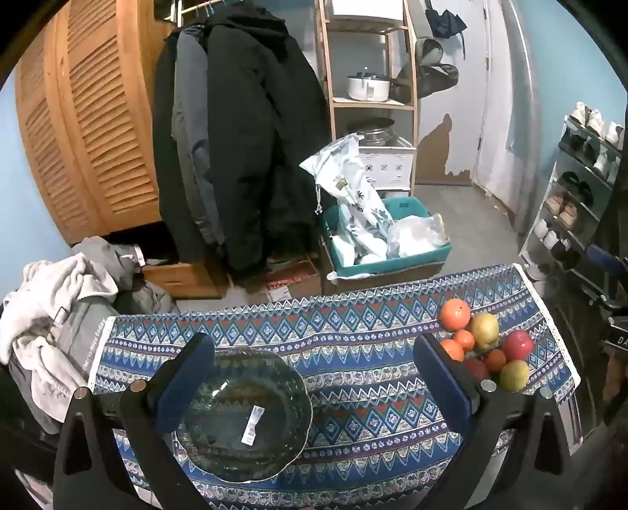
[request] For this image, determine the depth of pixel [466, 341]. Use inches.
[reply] Somewhere near 14.8 inches.
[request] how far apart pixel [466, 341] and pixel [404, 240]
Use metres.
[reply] About 0.351 metres apart.
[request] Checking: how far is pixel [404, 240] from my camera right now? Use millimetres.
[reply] 651 millimetres, roughly.
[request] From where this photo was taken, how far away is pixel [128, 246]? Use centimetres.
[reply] About 80.8 centimetres.
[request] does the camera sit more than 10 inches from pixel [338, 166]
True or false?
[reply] True
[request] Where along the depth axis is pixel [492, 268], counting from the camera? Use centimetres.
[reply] 50.4 centimetres from the camera.
